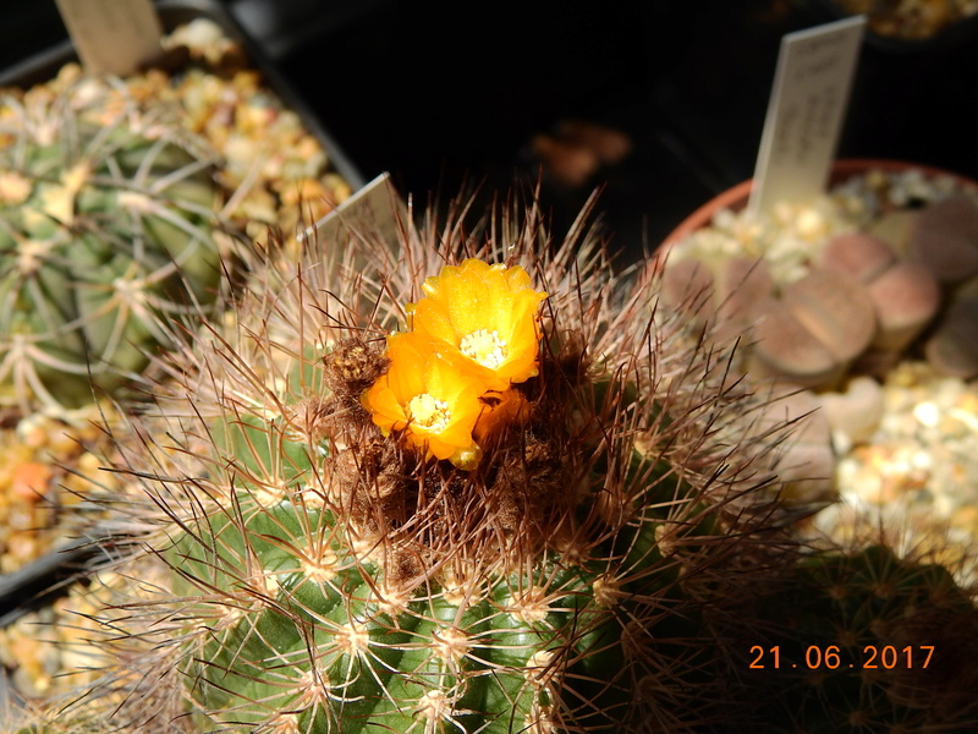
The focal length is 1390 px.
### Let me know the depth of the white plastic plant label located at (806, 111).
Maybe 13.7 in.

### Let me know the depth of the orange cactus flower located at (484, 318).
Maybe 8.7 in.

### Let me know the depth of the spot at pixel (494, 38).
Maybe 16.8 in.

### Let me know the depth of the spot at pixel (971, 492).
Maybe 13.2 in.

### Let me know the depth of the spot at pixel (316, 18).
Maybe 16.4 in.

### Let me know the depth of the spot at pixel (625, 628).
Maybe 9.0 in.

